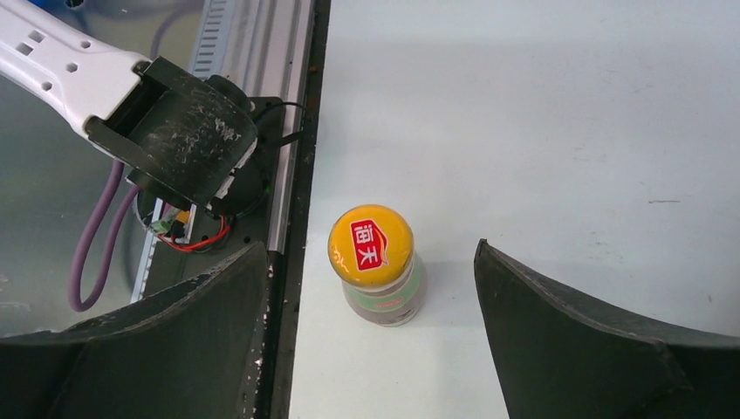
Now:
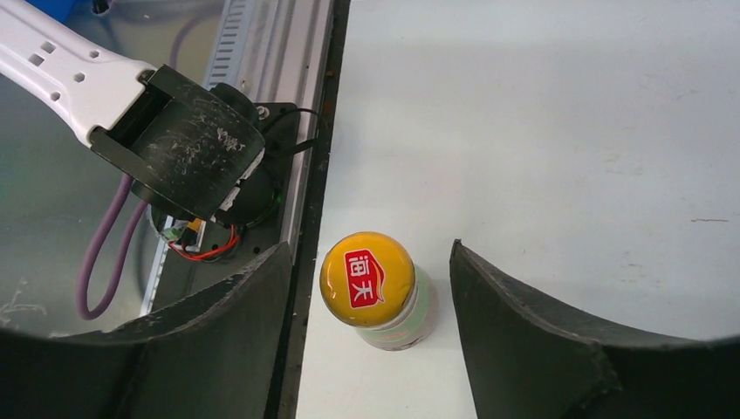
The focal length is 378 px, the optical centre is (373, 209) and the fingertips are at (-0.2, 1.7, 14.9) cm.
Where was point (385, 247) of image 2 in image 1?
[387, 217]
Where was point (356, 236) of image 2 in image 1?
[359, 209]
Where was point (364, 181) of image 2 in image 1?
[349, 171]
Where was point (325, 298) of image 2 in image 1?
[333, 264]
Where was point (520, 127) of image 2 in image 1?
[496, 119]
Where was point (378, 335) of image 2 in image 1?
[377, 302]
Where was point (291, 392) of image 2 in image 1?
[285, 376]
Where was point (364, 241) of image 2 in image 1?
[367, 212]
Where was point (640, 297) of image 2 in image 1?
[607, 272]
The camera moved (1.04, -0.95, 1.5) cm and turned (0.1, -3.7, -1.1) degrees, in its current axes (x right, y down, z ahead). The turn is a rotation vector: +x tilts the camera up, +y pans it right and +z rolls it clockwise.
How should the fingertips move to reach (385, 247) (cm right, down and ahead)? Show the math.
Same point in image 1: (387, 217)
Lens distortion: small
With the camera's turn undone = (387, 217) rotated by (-0.1, 3.7, 1.1) degrees = (411, 218)
Disparity in y = 218 - 247 = -29 px
Pixels from centre = 218 - 209 = 9 px
Depth = (focal length * move down - pixels from centre * move ahead) / disparity = (378 * (-0.95) - 9 * 1.5) / (-29) = (-359.1 - 13.5) / (-29) = -372.6 / (-29) = 12.8 cm
Right of the camera = (x - centre x) * depth / focal length = (385 - 373) * 12.8 / 378 = 0.4 cm
Down from the camera = (y - centre y) * depth / focal length = (247 - 209) * 12.8 / 378 = 1.3 cm
Offset = (right, down, depth) - fingertips = (0.4, 1.3, 12.8) - (-0.2, 1.7, 14.9) = (0.6, -0.4, -2.1) cm
Between the fingers? no
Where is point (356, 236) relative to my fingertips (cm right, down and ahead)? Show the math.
Same point in image 1: (359, 209)
Lens distortion: small
With the camera's turn undone = (359, 209) rotated by (-0.1, 3.7, 1.1) degrees = (383, 210)
Disparity in x = 383 - 356 = 27 px
Pixels from centre = 383 - 373 = 10 px
Depth = (focal length * move right - pixels from centre * move ahead) / disparity = (378 * 1.04 - 10 * 1.5) / 27 = (393.12 - 15) / 27 = 378.12 / 27 = 14.0 cm
Right of the camera = (x - centre x) * depth / focal length = (356 - 373) * 14.0 / 378 = -0.6 cm
Down from the camera = (y - centre y) * depth / focal length = (236 - 209) * 14.0 / 378 = 1.0 cm
Offset = (right, down, depth) - fingertips = (-0.6, 1.0, 14.0) - (-0.2, 1.7, 14.9) = (-0.4, -0.7, -0.9) cm
Between the fingers? maybe
